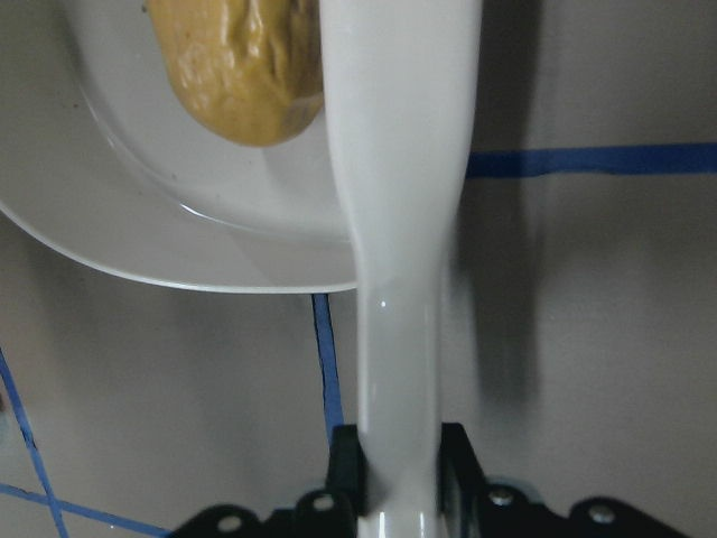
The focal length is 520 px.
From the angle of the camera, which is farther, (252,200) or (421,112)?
(252,200)

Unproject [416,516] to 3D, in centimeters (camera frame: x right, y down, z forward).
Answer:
(1.3, 6.6, 13.7)

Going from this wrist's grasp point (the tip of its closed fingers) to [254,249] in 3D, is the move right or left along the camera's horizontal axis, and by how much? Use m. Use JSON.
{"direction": "left", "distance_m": 0.056}

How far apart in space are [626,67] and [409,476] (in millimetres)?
142

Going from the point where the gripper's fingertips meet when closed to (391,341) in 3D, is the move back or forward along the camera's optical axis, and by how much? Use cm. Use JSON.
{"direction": "back", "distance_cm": 2.6}

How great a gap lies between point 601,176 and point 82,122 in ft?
0.70

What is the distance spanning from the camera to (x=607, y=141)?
17.4 cm

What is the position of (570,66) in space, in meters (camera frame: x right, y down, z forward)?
(0.068, -0.065, 0.170)

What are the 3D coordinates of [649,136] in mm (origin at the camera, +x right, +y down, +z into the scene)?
(93, -42, 169)

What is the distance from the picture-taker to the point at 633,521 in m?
0.10

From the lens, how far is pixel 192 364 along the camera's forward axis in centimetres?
27.6

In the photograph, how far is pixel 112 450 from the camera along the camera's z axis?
32.6 centimetres

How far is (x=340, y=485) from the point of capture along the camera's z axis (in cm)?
12.1

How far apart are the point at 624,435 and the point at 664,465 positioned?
0.064 feet

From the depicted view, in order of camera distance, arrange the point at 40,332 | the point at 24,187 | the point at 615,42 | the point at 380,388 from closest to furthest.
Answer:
the point at 380,388, the point at 615,42, the point at 24,187, the point at 40,332

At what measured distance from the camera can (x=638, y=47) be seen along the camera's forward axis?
0.16m

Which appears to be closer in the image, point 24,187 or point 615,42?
point 615,42

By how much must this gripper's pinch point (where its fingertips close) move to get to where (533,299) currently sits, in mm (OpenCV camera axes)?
(55, -47, 42)

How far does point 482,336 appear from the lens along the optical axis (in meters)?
0.21

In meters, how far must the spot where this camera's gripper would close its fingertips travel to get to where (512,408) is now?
0.08

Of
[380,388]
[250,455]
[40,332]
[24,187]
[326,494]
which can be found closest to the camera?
[326,494]

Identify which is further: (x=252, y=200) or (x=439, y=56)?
(x=252, y=200)

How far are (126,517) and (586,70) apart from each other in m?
0.37

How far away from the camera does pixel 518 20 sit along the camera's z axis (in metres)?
0.17

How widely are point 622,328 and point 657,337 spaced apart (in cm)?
1.2

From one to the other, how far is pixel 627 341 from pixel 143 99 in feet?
0.72

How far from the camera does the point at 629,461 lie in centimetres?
21.0
